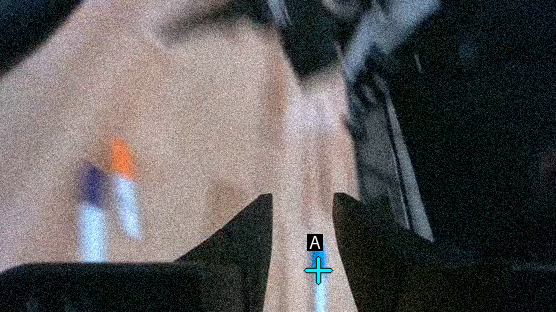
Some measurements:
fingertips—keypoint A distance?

240 mm in a straight line.

